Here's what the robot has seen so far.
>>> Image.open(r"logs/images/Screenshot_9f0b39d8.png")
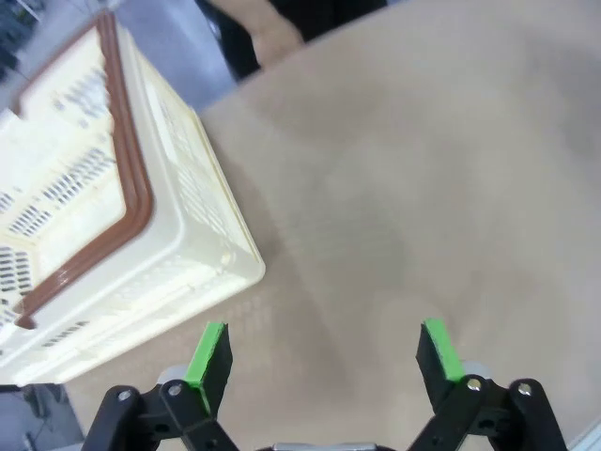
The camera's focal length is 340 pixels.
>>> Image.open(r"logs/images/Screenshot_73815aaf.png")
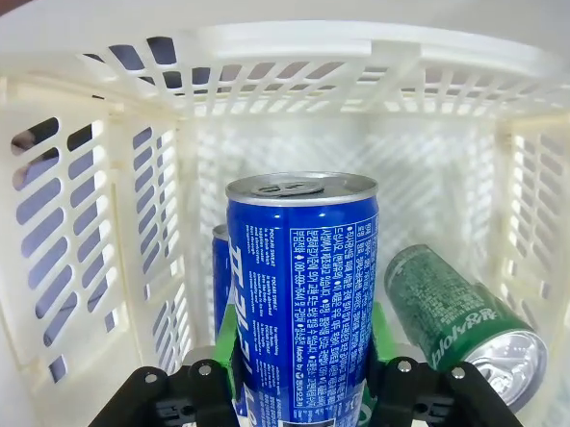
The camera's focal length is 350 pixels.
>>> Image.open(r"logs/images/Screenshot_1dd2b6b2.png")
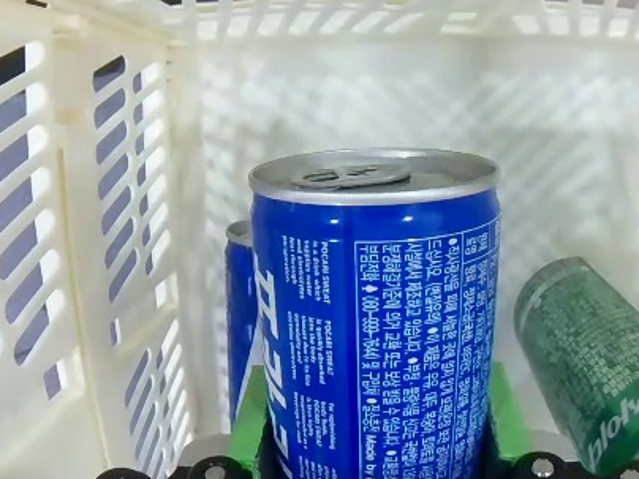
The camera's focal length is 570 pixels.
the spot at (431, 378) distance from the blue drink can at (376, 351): 0.012 meters
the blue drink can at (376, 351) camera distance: 0.101 meters
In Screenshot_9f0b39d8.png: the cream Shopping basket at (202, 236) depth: 0.235 meters
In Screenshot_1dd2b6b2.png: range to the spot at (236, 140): 0.230 meters
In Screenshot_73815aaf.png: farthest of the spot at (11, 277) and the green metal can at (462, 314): the green metal can at (462, 314)
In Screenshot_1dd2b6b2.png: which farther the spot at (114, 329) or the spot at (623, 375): the spot at (114, 329)
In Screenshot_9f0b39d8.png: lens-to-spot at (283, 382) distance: 0.328 meters
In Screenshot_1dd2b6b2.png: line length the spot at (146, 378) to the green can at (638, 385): 0.165 meters
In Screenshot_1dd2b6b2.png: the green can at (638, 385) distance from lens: 0.126 meters
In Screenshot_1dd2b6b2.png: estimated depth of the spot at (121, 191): 0.184 meters
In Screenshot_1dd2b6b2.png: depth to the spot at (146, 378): 0.204 meters
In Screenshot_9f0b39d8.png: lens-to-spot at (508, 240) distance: 0.311 meters
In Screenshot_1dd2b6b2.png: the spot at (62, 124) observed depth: 0.147 meters
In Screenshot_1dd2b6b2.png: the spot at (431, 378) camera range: 0.103 meters
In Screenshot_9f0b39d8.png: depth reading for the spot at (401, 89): 0.381 meters
